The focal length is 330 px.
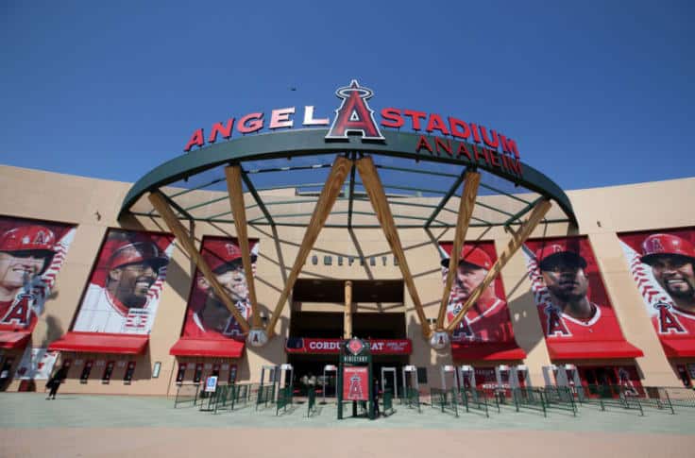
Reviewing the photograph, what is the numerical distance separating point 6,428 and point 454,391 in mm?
18179

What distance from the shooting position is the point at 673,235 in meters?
30.1

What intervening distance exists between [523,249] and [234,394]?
28218 mm

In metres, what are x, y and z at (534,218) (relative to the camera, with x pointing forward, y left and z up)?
(26.61, -15.06, 0.83)

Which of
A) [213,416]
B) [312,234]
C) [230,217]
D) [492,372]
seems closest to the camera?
[213,416]

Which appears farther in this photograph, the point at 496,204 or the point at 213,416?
the point at 496,204

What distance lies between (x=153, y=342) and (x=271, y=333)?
31.4 ft

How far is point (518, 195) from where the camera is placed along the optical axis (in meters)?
30.7

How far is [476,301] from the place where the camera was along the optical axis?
30109mm

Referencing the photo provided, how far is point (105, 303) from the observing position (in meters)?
28.0

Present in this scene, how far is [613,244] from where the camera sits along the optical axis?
30.8m

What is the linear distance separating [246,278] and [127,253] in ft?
43.2

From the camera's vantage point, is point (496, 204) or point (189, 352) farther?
point (496, 204)

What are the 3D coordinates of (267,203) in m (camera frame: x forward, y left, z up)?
(28.80, 6.94, 2.22)

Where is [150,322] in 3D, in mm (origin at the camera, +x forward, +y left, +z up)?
(28078, 16697, -7928)

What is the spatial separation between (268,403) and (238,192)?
13933 mm

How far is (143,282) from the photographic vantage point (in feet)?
96.5

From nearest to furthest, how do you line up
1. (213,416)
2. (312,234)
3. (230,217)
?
(213,416)
(312,234)
(230,217)

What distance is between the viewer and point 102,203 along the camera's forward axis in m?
31.4

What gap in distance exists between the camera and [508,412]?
17.5 metres

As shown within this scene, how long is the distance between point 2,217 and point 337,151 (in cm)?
3105

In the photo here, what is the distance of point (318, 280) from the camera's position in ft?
105
